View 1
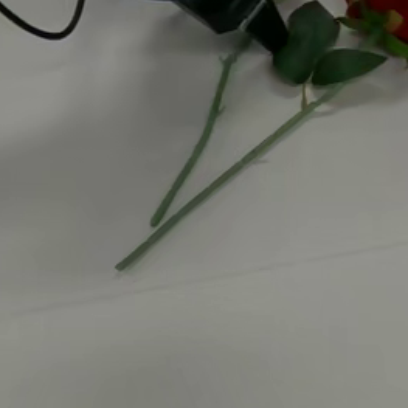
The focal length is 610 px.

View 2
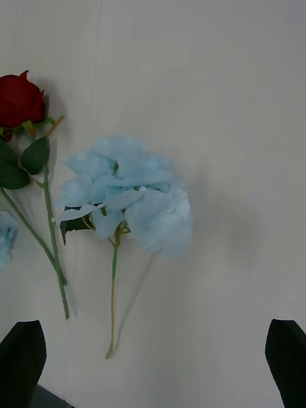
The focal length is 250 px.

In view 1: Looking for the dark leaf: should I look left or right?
right

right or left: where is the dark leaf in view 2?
left

